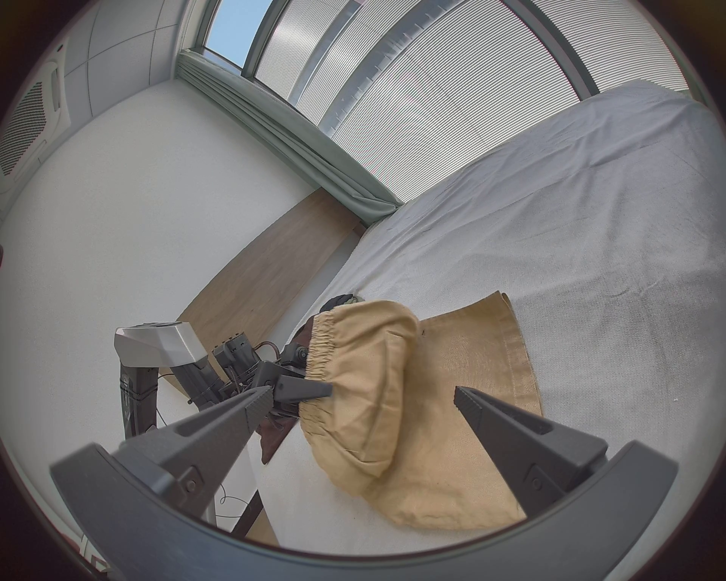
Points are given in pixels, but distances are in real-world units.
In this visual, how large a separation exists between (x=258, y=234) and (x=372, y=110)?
0.976 m

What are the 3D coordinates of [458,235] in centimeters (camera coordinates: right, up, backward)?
(23.3, 13.5, -43.4)

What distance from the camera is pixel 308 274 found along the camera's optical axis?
3.633 ft

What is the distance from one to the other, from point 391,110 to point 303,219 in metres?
0.838

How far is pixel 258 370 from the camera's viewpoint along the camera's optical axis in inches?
7.40

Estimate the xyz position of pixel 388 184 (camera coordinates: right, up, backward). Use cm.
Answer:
(17.4, 70.1, -118.4)

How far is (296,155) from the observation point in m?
1.118

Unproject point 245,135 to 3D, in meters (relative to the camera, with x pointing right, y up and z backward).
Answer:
(-0.875, 1.163, -1.086)

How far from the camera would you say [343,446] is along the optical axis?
145mm

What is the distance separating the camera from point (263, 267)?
3.193 feet

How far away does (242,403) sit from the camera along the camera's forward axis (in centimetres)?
6.7

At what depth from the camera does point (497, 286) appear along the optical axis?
0.255 m

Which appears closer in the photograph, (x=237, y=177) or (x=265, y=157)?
(x=237, y=177)

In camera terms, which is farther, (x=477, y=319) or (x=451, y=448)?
(x=477, y=319)

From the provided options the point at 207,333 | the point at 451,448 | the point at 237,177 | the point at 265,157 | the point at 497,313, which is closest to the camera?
the point at 451,448

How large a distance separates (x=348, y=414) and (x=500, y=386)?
155mm

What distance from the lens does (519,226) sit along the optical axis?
0.941ft

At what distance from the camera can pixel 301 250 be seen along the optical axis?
112.0 cm

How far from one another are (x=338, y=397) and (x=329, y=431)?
0.108ft

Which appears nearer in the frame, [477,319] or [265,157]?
[477,319]

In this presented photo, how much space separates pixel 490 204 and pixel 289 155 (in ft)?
4.193

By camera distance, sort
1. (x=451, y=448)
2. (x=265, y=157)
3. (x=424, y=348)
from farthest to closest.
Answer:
(x=265, y=157) > (x=424, y=348) > (x=451, y=448)

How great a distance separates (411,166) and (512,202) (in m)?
0.897
